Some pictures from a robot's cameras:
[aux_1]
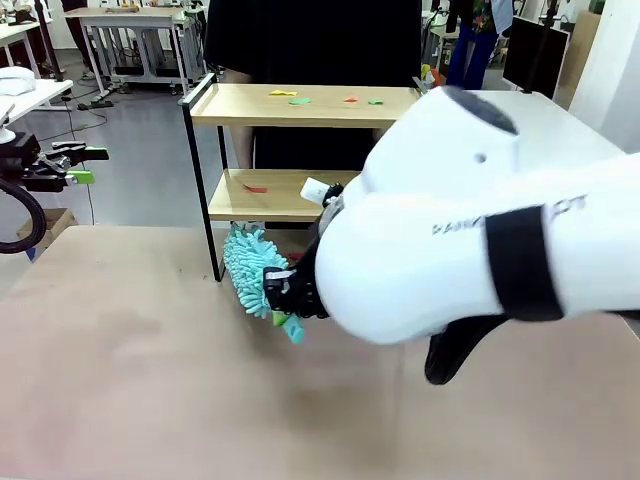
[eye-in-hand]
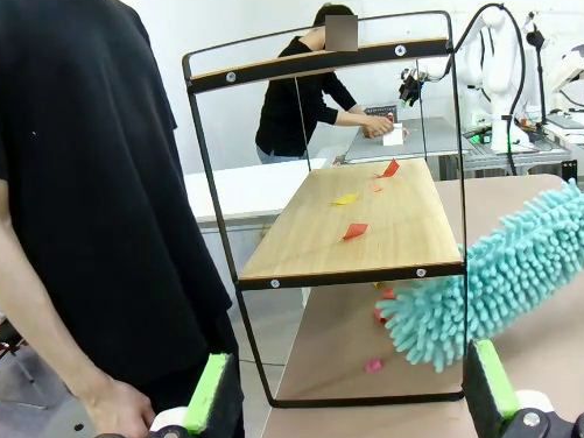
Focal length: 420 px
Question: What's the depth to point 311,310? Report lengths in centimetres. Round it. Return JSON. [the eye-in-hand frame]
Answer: {"result_cm": 60}

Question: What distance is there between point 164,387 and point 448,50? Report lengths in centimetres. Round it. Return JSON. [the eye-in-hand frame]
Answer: {"result_cm": 54}

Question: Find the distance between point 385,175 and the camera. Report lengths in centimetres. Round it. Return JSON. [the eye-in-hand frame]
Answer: {"result_cm": 61}

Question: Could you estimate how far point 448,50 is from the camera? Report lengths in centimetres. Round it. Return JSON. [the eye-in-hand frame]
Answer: {"result_cm": 27}

